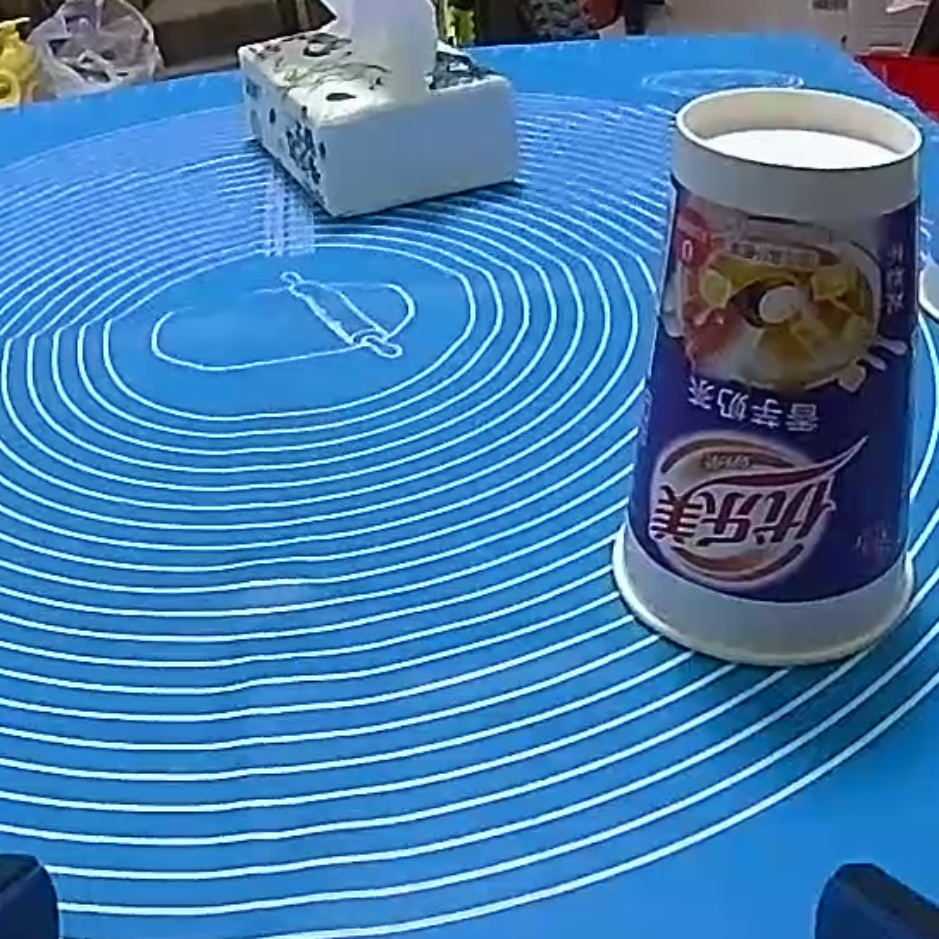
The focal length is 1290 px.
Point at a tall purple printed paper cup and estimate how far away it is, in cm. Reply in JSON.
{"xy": [769, 385], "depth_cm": 27.4}
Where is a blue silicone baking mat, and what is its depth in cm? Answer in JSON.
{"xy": [131, 547], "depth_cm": 36.6}
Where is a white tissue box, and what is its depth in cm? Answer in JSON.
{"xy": [378, 124], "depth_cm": 51.5}
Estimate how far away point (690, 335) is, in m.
0.281
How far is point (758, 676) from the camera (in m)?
0.309
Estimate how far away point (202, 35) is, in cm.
235.4
